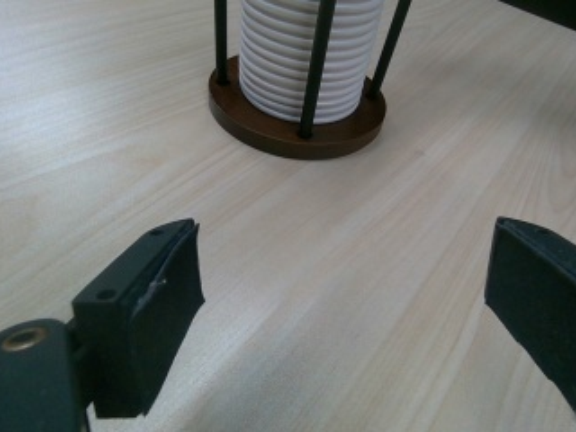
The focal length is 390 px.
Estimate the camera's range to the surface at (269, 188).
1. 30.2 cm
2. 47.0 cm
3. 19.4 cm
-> 3
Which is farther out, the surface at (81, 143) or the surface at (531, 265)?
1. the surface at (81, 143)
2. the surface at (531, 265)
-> 1
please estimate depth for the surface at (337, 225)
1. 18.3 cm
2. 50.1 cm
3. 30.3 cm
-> 1
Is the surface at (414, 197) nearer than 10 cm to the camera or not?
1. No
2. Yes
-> 1
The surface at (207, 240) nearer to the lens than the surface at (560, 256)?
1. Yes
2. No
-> 2
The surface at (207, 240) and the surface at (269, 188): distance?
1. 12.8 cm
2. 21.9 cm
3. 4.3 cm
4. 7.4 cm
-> 3
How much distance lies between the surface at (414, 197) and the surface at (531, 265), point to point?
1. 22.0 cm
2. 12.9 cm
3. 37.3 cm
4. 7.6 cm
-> 2
